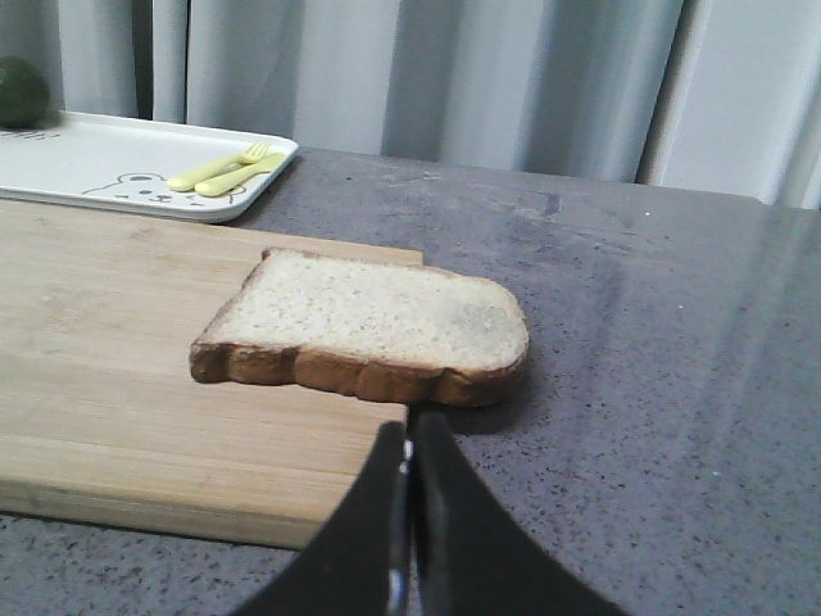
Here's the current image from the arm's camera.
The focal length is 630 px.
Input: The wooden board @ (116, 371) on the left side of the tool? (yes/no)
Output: yes
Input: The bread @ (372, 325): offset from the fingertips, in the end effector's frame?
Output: 0.8 in left, 1.6 in down, 6.2 in forward
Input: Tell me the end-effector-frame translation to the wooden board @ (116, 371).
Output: 4.8 in left, 1.9 in down, 5.1 in forward
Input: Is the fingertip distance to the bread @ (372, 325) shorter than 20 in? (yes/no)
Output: yes
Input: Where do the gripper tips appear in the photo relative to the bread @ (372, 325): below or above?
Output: below
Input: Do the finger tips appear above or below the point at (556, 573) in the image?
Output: above
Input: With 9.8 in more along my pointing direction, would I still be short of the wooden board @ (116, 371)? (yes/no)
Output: no
